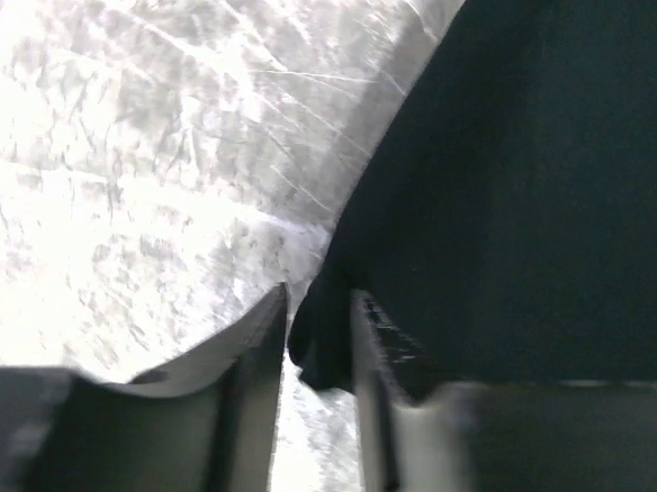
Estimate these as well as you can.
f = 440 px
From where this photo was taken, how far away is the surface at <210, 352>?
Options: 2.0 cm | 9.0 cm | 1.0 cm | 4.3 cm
9.0 cm
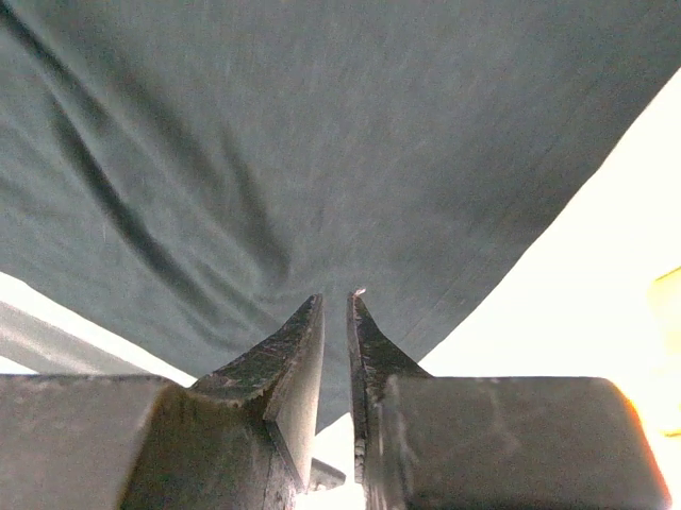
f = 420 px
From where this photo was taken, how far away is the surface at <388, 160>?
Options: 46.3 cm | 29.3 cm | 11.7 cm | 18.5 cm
18.5 cm
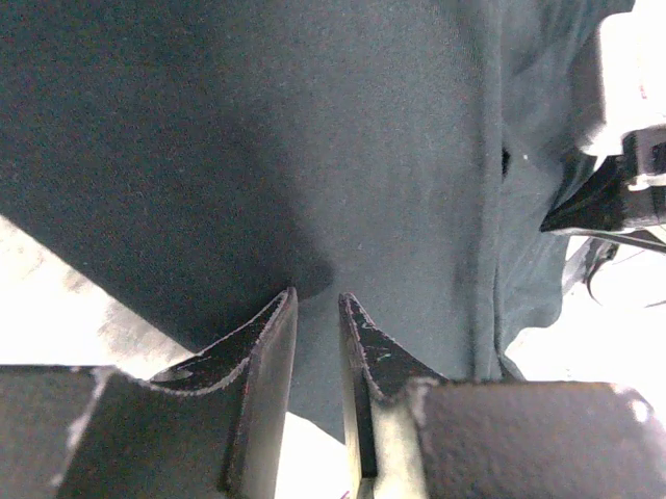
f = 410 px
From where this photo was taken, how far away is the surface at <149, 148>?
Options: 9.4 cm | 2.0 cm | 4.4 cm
9.4 cm
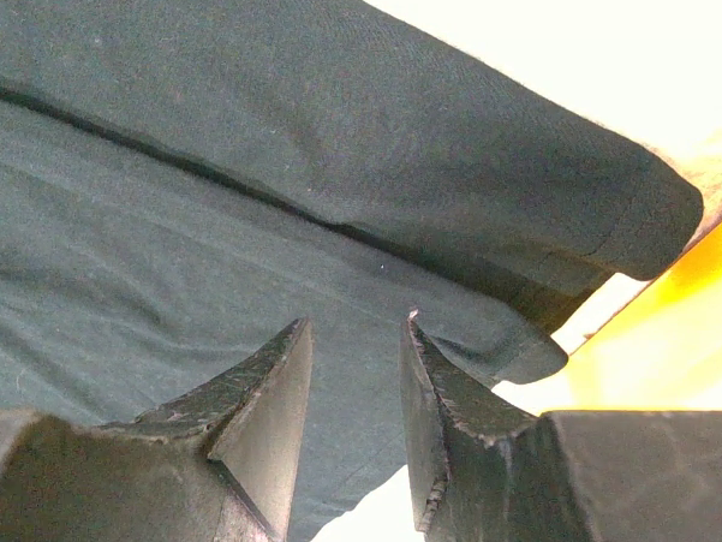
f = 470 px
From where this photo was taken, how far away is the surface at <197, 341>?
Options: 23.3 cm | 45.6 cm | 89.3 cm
23.3 cm
